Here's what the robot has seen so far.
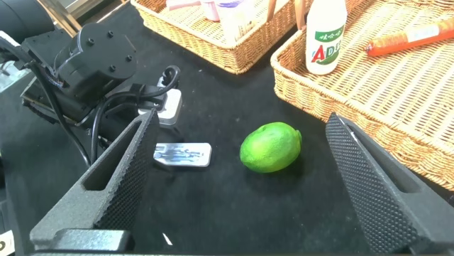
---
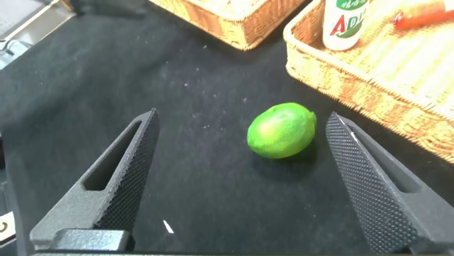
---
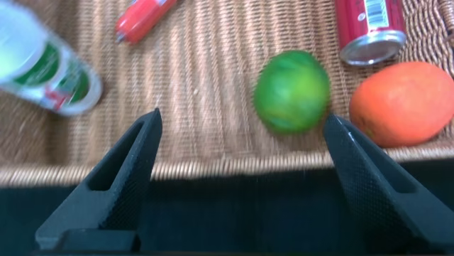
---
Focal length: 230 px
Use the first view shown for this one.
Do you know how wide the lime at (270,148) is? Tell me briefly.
3.2 in
